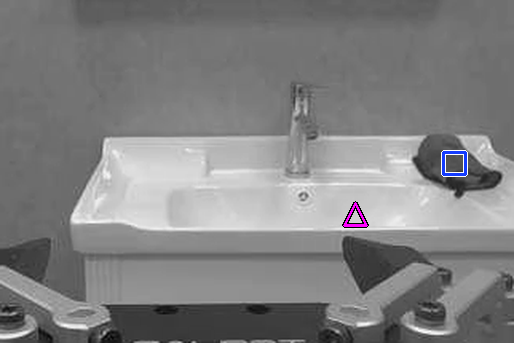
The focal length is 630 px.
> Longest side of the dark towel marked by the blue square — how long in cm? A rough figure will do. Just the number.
14
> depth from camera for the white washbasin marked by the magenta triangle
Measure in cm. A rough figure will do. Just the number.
113
